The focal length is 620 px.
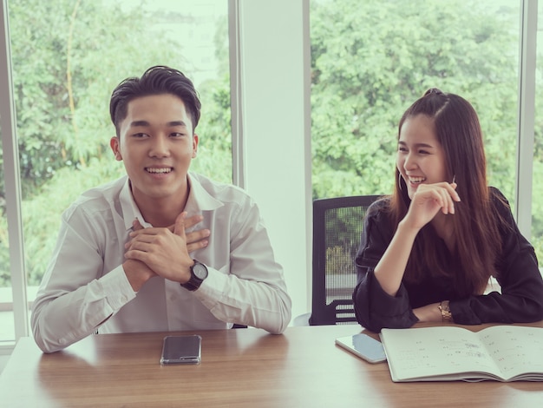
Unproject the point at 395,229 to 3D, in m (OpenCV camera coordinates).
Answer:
(0.38, 0.08, 1.87)

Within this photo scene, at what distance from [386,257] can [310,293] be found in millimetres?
1414

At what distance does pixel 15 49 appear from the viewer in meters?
2.93

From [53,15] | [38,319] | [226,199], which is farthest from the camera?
[53,15]

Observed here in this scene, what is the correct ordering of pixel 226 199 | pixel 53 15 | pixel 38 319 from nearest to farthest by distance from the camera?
pixel 38 319 < pixel 226 199 < pixel 53 15

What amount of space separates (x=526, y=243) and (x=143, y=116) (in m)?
1.19

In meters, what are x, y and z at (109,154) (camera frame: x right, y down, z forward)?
(-0.79, -0.24, 3.02)

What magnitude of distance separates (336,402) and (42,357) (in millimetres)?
730

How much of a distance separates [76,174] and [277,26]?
121cm

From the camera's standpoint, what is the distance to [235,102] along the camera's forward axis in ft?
9.81

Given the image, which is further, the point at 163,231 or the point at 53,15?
the point at 53,15

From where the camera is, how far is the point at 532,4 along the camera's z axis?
3008 millimetres

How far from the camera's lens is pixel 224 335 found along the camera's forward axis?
5.23 feet

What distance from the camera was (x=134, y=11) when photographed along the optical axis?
9.61ft

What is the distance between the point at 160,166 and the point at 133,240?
0.22 m

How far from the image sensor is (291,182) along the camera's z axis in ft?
10.00

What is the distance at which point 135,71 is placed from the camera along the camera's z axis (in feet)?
9.77

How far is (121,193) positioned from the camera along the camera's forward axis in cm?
182

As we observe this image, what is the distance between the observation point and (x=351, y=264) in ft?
6.97

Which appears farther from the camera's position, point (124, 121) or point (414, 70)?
point (414, 70)

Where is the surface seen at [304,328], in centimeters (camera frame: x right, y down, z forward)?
(9, 33, 165)

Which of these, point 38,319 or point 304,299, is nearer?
point 38,319

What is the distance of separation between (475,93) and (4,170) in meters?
2.35
